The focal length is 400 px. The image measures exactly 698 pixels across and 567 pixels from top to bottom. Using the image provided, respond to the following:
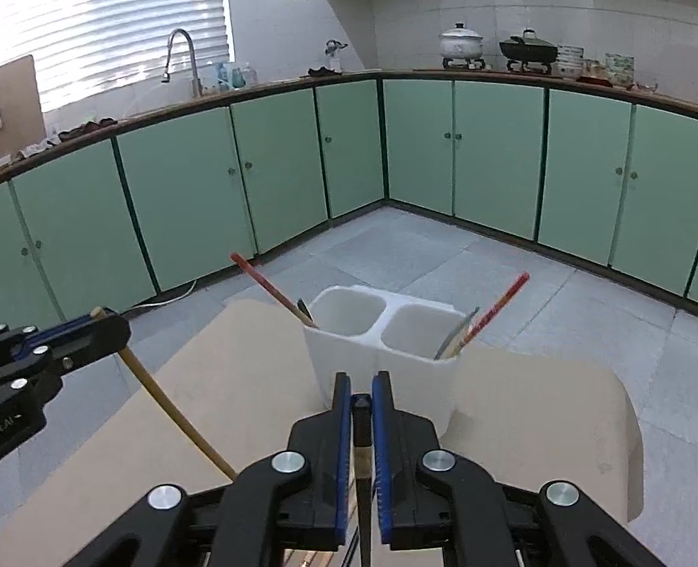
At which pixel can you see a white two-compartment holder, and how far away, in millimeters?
(334, 359), 365 millimeters

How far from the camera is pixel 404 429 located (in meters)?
0.091

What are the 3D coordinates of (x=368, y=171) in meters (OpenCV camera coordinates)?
(0.104, -0.612, 2.141)

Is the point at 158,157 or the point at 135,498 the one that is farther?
the point at 158,157

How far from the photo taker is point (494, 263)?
1.654 m

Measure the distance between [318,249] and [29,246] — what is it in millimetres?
1307

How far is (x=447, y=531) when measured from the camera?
6.0 cm

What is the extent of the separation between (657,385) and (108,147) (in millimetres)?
2032

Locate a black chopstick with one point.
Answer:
[364, 522]

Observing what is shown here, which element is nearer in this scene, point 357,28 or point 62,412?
point 62,412

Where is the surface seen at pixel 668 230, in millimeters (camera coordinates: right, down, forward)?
(1202, -198, 1146)

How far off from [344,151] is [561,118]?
1.081m

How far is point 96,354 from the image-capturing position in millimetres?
154

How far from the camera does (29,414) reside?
10.1cm

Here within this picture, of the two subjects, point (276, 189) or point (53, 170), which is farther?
point (276, 189)

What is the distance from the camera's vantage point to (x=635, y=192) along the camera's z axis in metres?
1.202

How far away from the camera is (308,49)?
216.1cm

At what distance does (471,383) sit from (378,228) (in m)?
1.675

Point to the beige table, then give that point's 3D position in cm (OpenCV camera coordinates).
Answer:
(542, 424), at (20.3, 14.9, 36.8)

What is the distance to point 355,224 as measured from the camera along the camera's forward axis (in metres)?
2.126
